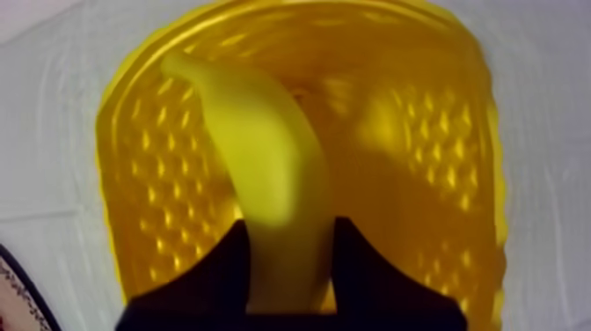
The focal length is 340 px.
Can you tell how far pixel (63, 136) is from the camera (cm)? -> Approximately 25.6 cm.
Let me know the depth of pixel (538, 243). Use cm. -> Approximately 22.2 cm.
What's the difference between how far pixel (98, 276) is and how far pixel (565, 272) is from the camera (cm)? -> Approximately 3.6 cm.
How far does the camera sit from pixel (45, 24) (cm)? -> Approximately 25.4 cm.
Pixel (531, 253) — depth (cm)? -> Approximately 22.3 cm.
